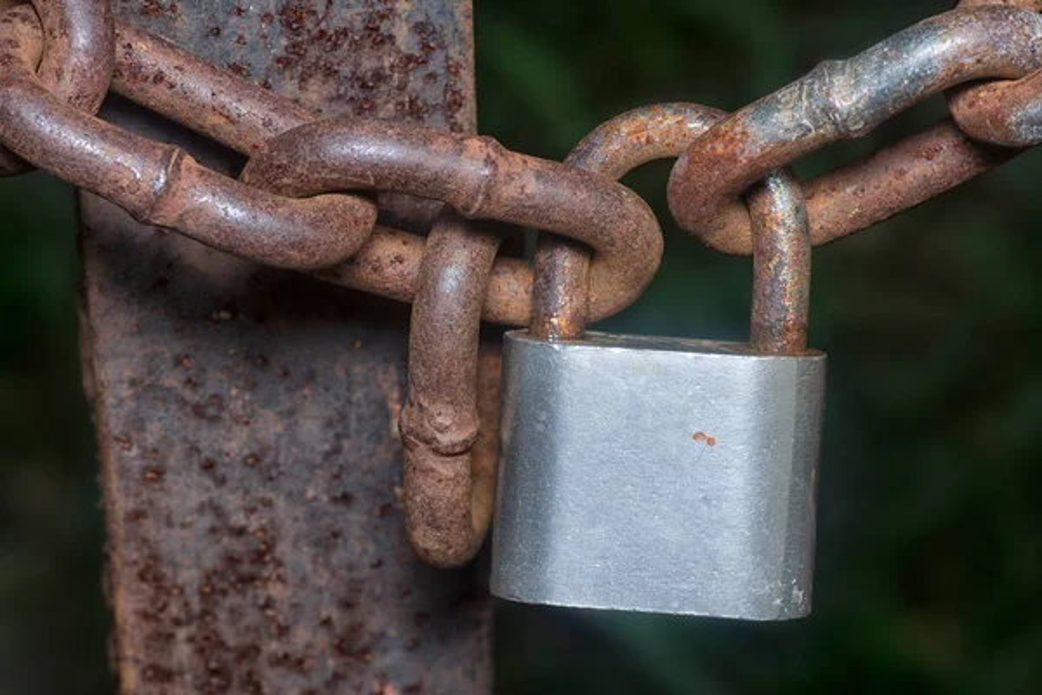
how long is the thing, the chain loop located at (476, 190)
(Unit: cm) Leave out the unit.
5.0
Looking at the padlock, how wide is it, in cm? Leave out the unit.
5.1
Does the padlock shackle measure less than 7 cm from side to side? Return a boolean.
True
